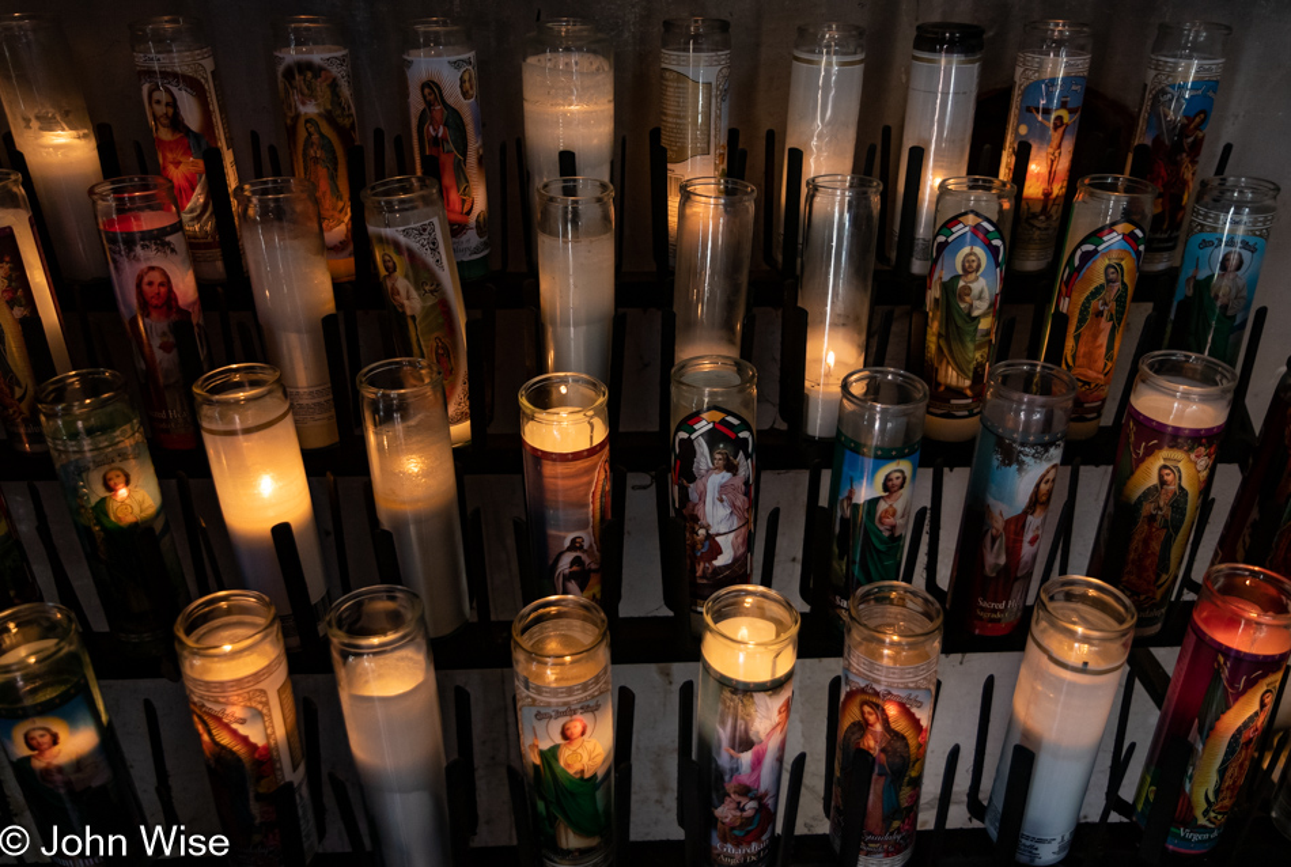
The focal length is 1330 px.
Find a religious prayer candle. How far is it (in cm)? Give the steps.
Pixel: (1162, 474)
Edge pixels: (1140, 632), (1189, 352)
Size in the image = √((1189 − 1140)² + (632 − 352)²) = 284 px
Physical size ≈ 18.4 cm
Depth = focal length × physical size ÷ size in the image = 1330 × 18.4 ÷ 284 = 86.2 cm
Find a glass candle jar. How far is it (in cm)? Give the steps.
Pixel: (416, 484)
Edge pixels: (392, 359), (446, 633)
Size in the image = √((446 − 392)² + (633 − 359)²) = 279 px
Physical size ≈ 17.6 cm
Depth = focal length × physical size ÷ size in the image = 1330 × 17.6 ÷ 279 = 83.9 cm
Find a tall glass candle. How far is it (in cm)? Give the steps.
Pixel: (116, 506)
Edge pixels: (75, 373), (159, 652)
Size in the image = √((159 − 75)² + (652 − 373)²) = 291 px
Physical size ≈ 18.4 cm
Depth = focal length × physical size ÷ size in the image = 1330 × 18.4 ÷ 291 = 84.1 cm
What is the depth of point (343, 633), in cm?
76.7
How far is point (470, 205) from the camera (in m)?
0.929
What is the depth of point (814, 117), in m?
0.933
